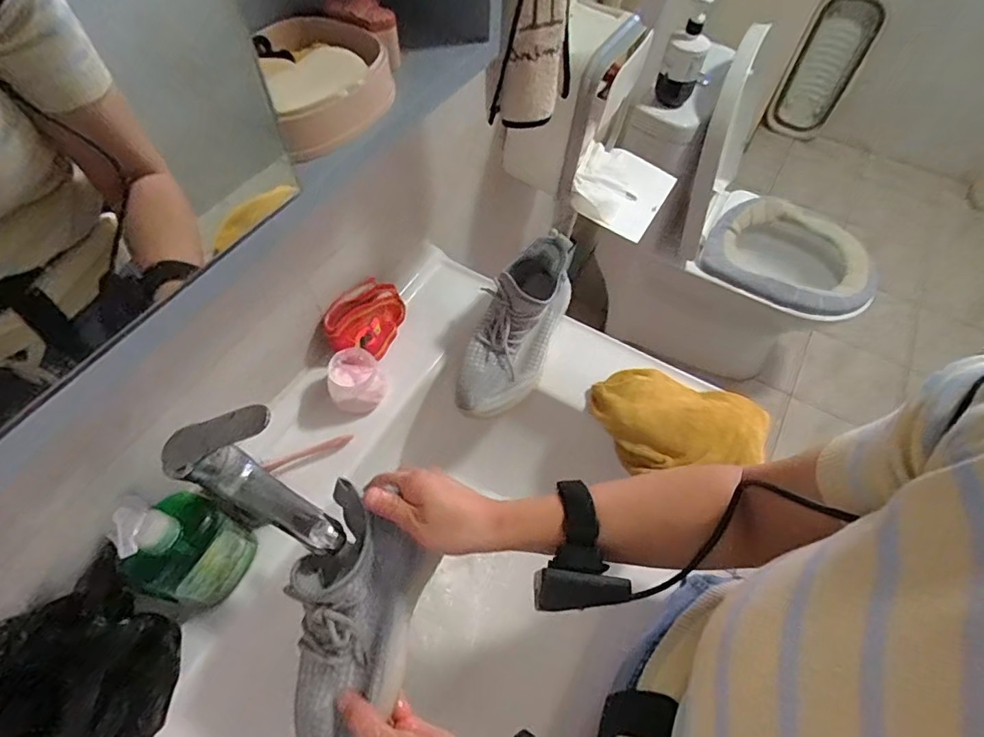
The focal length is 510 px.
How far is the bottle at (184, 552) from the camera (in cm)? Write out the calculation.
Edges: (110, 539), (257, 539)
True size across the view ≈ 12.4 cm
Size in the image = 257 - 110 = 147 px
Distance from the camera = focal length * true size / size in the image = 510 * 12.4 / 147 = 43.0 cm
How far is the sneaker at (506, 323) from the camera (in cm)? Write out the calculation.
Edges: (555, 230), (482, 416)
True size across the view ≈ 24.4 cm
Size in the image = sqrt((555 - 482)^2 + (416 - 230)^2) = 200 px
Distance from the camera = focal length * true size / size in the image = 510 * 24.4 / 200 = 62.2 cm
